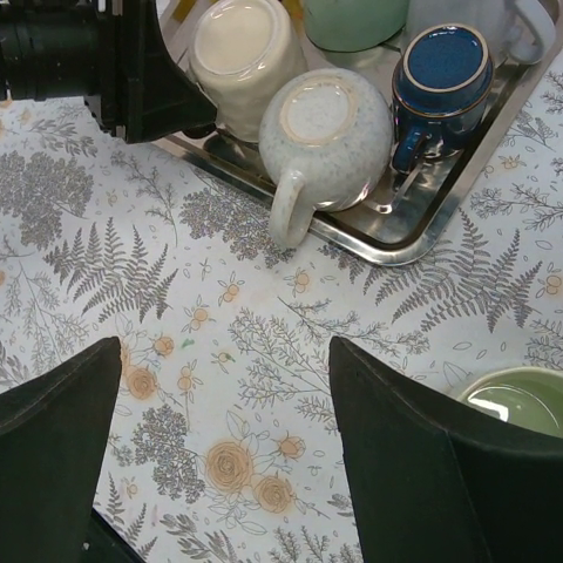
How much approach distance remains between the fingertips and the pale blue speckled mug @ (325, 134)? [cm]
19 centimeters ahead.
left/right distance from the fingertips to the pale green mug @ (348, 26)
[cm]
10 centimeters right.
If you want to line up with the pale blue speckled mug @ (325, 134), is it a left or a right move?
I'm going with right.
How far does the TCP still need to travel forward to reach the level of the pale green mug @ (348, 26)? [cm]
Approximately 33 centimeters.
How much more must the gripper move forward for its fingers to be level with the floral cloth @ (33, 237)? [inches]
Around 11 inches to go.
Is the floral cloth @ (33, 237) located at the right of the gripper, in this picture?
No
